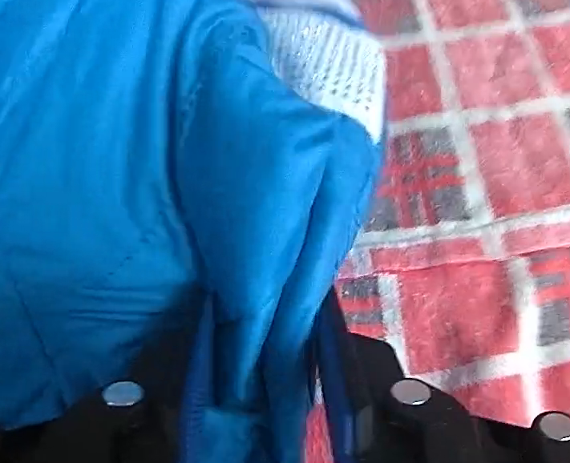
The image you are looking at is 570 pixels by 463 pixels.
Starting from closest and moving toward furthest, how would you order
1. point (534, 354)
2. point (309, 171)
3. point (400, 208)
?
point (309, 171) → point (534, 354) → point (400, 208)

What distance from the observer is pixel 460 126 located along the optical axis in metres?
0.191

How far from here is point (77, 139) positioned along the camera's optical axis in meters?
0.154

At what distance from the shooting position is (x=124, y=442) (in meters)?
0.071

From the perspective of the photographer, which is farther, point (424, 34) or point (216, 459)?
point (424, 34)

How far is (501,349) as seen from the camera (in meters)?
0.150

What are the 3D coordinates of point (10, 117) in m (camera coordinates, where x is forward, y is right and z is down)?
(0.159, -0.102, -0.040)

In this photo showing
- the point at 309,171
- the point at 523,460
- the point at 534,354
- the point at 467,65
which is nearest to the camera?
the point at 523,460

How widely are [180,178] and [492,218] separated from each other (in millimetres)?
111

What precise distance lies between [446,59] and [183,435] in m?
0.196

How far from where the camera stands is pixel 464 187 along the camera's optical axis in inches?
7.05

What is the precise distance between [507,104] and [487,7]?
0.065m

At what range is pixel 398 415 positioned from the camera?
0.076 m

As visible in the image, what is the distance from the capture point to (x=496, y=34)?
8.15 inches

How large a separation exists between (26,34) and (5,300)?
0.101m

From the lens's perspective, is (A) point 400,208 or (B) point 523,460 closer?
(B) point 523,460

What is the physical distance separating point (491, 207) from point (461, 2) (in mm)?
120

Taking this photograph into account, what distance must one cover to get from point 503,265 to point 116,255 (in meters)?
0.130

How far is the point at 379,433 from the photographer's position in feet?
0.249

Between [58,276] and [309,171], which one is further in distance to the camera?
[58,276]

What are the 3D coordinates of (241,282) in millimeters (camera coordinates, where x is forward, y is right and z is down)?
(124, -11, 13)

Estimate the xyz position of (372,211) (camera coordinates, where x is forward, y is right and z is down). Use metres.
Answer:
(0.184, 0.033, -0.007)

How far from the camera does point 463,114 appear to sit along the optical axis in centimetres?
19.3
